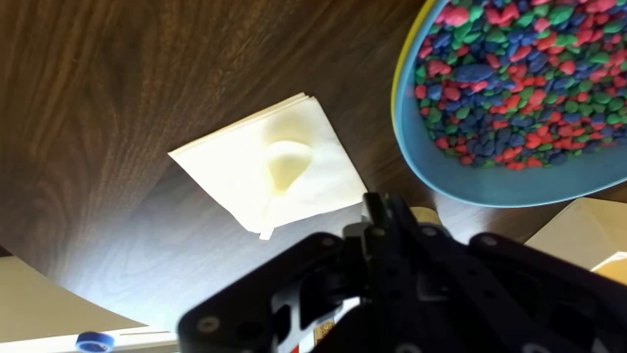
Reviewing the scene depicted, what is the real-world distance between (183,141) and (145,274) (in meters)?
0.220

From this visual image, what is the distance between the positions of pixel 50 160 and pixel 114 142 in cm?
5.8

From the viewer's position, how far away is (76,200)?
0.317 m

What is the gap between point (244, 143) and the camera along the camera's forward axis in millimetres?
276

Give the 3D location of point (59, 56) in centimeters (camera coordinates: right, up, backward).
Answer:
(-15.7, 7.5, -22.1)

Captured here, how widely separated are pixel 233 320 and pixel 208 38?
0.182 m

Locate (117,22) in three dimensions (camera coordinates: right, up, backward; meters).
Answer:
(-0.114, 0.090, -0.207)

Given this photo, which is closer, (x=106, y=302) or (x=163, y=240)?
(x=163, y=240)

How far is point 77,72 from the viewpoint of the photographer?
0.229 m

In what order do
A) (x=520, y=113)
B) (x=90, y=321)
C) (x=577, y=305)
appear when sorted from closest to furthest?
(x=577, y=305) < (x=520, y=113) < (x=90, y=321)

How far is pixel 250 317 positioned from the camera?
8.7 centimetres

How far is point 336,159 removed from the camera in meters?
0.293

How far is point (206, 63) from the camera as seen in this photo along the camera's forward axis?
22.8 centimetres

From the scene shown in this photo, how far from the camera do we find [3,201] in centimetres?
31.5

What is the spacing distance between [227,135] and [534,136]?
0.671ft

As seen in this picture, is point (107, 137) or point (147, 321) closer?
point (107, 137)

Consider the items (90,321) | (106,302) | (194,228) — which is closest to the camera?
(194,228)

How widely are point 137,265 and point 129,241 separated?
5.0 centimetres

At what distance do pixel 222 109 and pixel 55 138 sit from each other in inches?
5.09

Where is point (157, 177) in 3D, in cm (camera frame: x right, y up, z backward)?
(-13.3, 0.1, -30.0)

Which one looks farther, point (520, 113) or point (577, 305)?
point (520, 113)

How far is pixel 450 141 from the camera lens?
21.8cm

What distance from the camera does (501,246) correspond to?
11.6 centimetres
